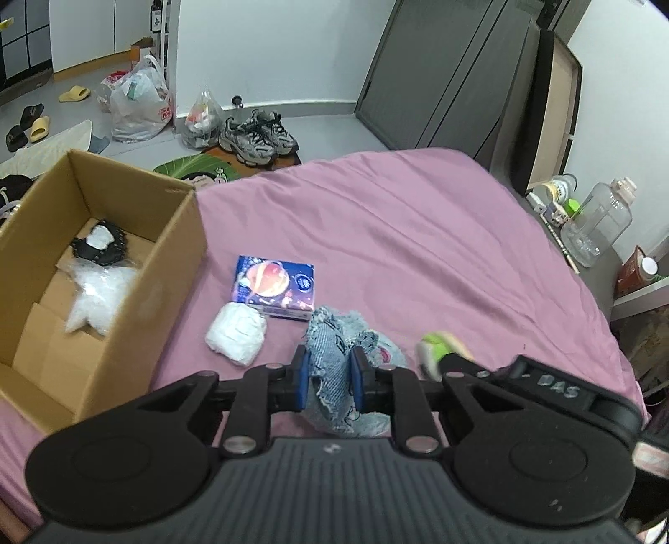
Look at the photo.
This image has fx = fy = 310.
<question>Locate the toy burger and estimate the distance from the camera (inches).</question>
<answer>Toy burger not found.</answer>
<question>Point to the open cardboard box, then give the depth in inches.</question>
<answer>(167, 268), 8 in</answer>
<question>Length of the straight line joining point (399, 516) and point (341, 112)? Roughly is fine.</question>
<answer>64 in.</answer>
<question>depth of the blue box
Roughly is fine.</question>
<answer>10 in.</answer>
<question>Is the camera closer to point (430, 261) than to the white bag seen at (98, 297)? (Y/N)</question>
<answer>N.</answer>
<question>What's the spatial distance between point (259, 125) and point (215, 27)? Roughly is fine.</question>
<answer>17 in.</answer>
